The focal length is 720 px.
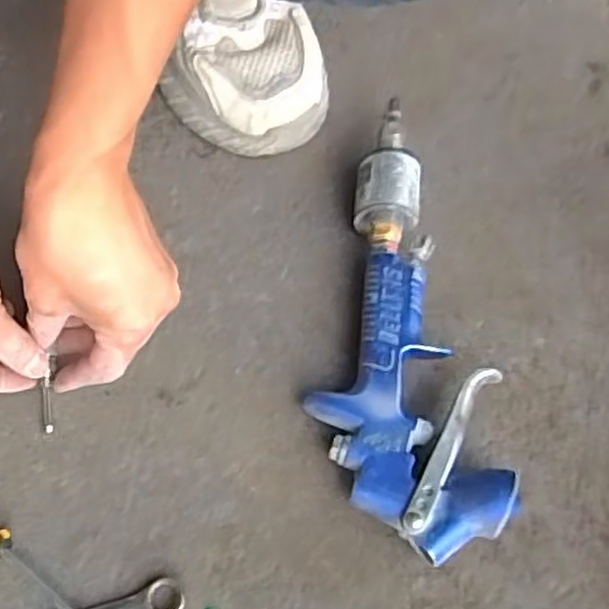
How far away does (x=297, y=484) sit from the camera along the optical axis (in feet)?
1.295

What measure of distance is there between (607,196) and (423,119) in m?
0.128

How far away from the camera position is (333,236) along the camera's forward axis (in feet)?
1.574

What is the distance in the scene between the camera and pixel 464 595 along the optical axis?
0.372m

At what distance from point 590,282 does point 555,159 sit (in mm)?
94

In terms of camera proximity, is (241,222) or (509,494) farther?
(241,222)

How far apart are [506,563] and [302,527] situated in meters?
0.108

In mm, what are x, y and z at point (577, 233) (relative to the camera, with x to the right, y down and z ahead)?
(166, -39, 494)

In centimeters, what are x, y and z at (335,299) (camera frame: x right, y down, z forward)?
(1.7, -0.1, 45.7)

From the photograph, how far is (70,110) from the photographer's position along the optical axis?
0.310m

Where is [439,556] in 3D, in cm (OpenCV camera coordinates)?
(6.7, 12.8, 36.1)

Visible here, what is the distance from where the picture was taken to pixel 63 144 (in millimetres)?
316

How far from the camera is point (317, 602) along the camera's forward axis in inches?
14.31

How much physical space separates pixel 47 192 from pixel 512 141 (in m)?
0.329

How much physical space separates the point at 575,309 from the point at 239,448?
219 mm

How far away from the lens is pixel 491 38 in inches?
22.85

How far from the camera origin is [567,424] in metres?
0.427

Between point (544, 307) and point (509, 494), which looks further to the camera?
point (544, 307)

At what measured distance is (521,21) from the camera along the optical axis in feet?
1.922

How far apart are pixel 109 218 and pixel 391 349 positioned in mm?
171
